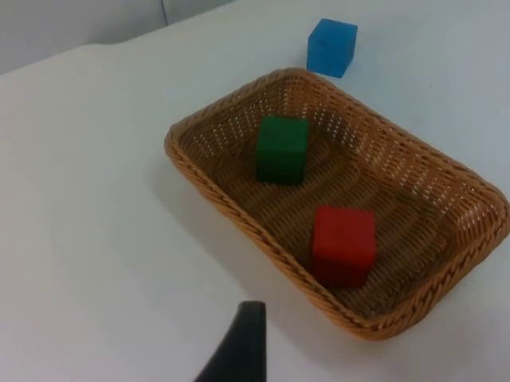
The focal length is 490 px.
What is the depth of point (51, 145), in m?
0.579
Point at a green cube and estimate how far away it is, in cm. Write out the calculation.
Pixel: (282, 135)
Edge pixels: (278, 183), (284, 117)
Apparent size = sqrt((284 - 278)^2 + (183 - 117)^2) = 66 px
Actual size ≈ 6.8 cm
Depth = focal length * actual size / apparent size = 490 * 6.8 / 66 = 50.5 cm
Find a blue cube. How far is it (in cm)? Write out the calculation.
Pixel: (331, 41)
Edge pixels: (307, 42), (353, 52)
Apparent size = sqrt((353 - 307)^2 + (52 - 42)^2) = 47 px
Actual size ≈ 6.4 cm
Depth = focal length * actual size / apparent size = 490 * 6.4 / 47 = 66.7 cm
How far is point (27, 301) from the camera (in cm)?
44.6
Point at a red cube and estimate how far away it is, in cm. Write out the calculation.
Pixel: (344, 232)
Edge pixels: (342, 286), (345, 209)
Apparent size = sqrt((345 - 342)^2 + (286 - 209)^2) = 77 px
Actual size ≈ 6.8 cm
Depth = focal length * actual size / apparent size = 490 * 6.8 / 77 = 43.3 cm
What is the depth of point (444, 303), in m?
0.431
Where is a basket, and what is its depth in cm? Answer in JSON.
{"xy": [441, 218], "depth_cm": 46.8}
